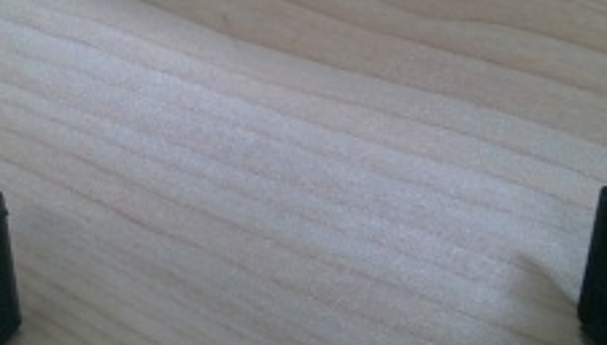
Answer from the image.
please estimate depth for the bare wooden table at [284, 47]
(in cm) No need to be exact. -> 12 cm
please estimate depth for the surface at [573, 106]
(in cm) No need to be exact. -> 12 cm
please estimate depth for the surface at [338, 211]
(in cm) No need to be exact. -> 11 cm
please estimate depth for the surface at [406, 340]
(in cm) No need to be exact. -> 10 cm
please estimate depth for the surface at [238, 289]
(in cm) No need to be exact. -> 10 cm
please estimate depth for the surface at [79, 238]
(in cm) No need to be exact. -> 10 cm
